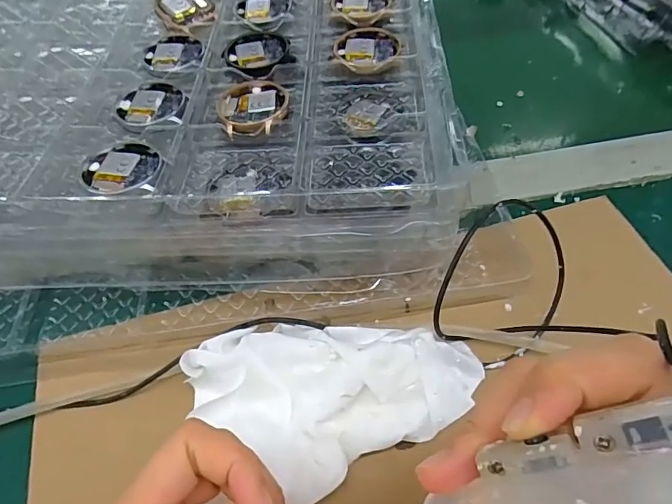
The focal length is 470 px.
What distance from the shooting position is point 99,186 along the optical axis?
25.2 cm

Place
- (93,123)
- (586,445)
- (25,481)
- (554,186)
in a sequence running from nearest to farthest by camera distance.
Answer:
1. (586,445)
2. (25,481)
3. (93,123)
4. (554,186)

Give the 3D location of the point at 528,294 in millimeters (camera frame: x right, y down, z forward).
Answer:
(110, 25, 275)

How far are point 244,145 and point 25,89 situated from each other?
171 millimetres

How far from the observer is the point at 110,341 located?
27.5cm

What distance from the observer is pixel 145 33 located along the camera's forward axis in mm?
355

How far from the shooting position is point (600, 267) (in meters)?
0.292

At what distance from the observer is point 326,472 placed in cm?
20.8

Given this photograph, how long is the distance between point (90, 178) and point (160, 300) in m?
0.081

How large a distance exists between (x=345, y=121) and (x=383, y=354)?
0.141m

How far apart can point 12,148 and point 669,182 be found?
429mm

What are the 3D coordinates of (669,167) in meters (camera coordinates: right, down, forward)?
(0.233, -0.060, 0.337)

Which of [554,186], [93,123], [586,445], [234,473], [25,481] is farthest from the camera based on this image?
[554,186]

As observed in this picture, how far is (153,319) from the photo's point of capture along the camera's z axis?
0.281 meters

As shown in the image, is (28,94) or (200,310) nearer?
(200,310)

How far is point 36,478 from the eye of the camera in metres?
0.233

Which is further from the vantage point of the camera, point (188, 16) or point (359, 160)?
point (188, 16)

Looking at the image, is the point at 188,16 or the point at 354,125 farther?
the point at 188,16

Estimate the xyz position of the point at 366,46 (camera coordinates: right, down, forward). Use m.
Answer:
(0.020, -0.140, 0.322)

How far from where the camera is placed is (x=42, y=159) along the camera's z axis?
0.900ft

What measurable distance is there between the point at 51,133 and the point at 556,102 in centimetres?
38.4

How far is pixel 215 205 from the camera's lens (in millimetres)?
250

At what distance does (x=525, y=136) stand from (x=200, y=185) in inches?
10.11
